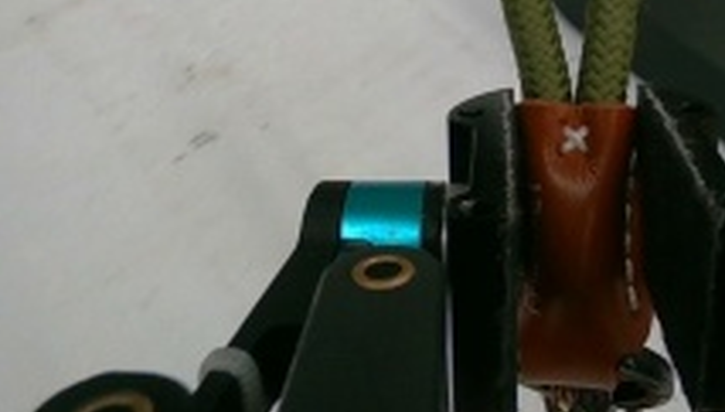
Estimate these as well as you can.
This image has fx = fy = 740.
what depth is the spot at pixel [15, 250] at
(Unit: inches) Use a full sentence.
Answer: The camera is separated from the spot at pixel [15, 250] by 9.9 inches.
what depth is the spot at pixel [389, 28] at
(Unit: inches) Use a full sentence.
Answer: The camera is separated from the spot at pixel [389, 28] by 11.2 inches.
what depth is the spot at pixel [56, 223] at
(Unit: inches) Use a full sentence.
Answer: The camera is separated from the spot at pixel [56, 223] by 10.0 inches.
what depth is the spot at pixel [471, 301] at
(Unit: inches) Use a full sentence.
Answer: The camera is separated from the spot at pixel [471, 301] by 3.0 inches.
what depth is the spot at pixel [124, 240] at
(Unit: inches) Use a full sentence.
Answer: The camera is separated from the spot at pixel [124, 240] by 9.8 inches.
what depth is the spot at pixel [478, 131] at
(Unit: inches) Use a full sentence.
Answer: The camera is separated from the spot at pixel [478, 131] by 3.4 inches.
